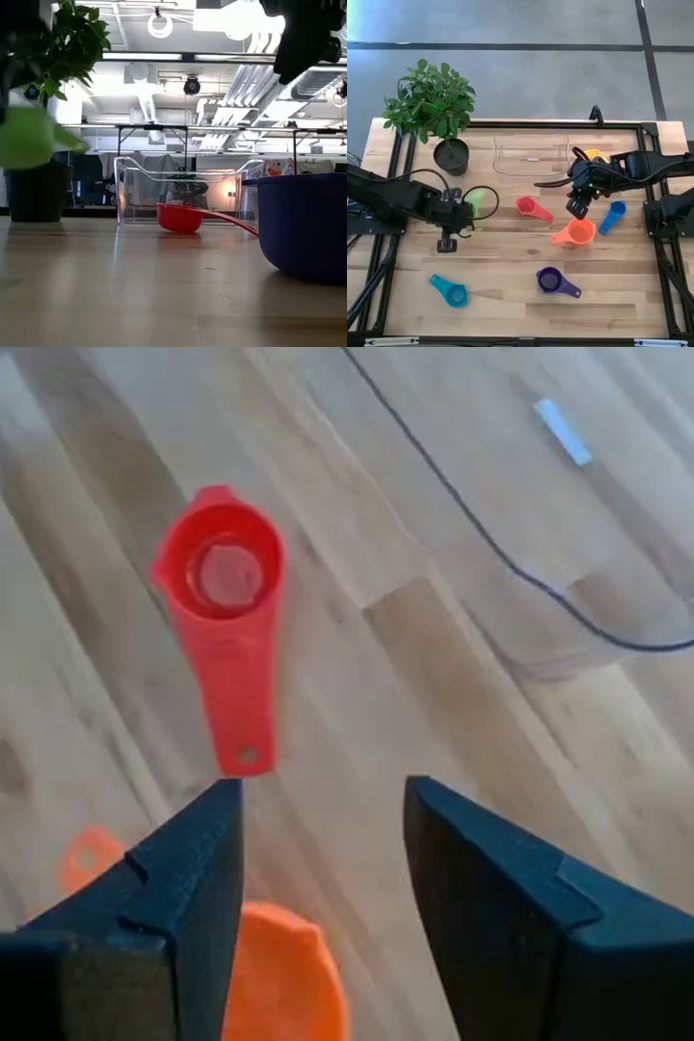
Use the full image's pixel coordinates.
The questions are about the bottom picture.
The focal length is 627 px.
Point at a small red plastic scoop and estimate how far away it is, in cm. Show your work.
Location: (220, 618)
Endpoints: (219, 486), (219, 768)
Size in pixels = 768 - 486 = 282 px
Physical size ~ 13.7 cm
Depth = focal length * physical size / size in pixels = 627 * 13.7 / 282 = 30.5 cm
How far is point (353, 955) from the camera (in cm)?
29.2
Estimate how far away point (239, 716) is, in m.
0.303
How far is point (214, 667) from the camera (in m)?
0.301
